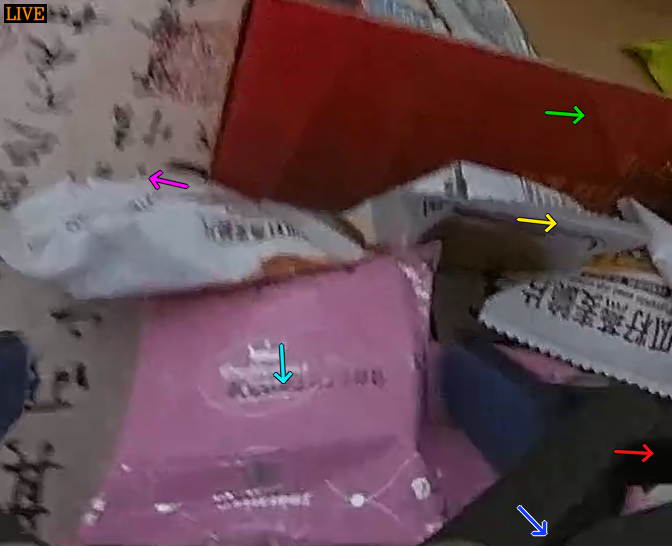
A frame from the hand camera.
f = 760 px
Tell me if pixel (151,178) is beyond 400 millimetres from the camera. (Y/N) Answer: N
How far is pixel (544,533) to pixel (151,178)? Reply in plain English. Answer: Just about 174 millimetres.
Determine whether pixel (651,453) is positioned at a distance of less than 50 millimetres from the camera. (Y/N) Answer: N
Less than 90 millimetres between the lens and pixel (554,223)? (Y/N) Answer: N
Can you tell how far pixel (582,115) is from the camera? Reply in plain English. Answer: Close to 198 millimetres.
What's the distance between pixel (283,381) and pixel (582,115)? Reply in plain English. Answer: Around 114 millimetres.
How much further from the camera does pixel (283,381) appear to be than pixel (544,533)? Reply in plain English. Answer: About 72 millimetres further away.
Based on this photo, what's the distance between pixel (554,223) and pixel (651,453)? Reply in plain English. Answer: I get 100 millimetres.
